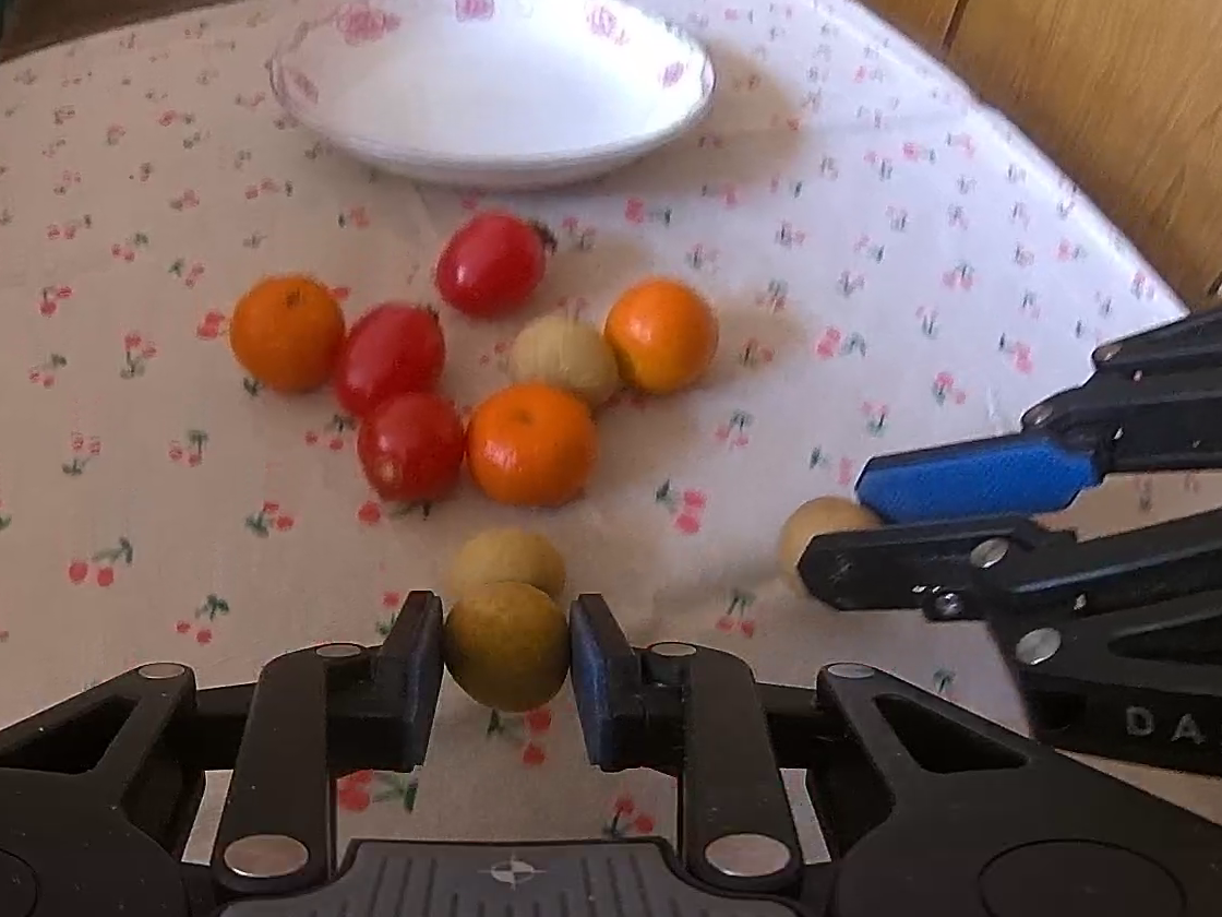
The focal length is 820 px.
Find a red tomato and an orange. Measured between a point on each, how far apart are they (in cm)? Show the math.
Red tomato: pixel (390, 357), depth ≈ 22.1 cm
Orange: pixel (286, 333), depth ≈ 22.1 cm
Difference across the image ≈ 3.1 cm
Depth difference = 22.1 - 22.1 = 0.0 cm
Distance = sqrt(difference across the image^2 + depth difference^2) = sqrt(3.1^2 + 0.0^2) = 3.1 cm
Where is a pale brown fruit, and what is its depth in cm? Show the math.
Location: (564, 362)
Edges: (514, 340), (617, 371)
Span in pixels = sqrt((617 - 514)^2 + (371 - 340)^2) = 108 px
True span ≈ 3.0 cm
Depth = focal length * true span / span in pixels = 820 * 3.0 / 108 = 22.8 cm
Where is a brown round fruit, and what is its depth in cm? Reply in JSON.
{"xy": [507, 646], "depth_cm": 14.2}
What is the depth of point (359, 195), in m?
0.300
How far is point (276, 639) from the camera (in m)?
0.189
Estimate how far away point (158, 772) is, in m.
0.077
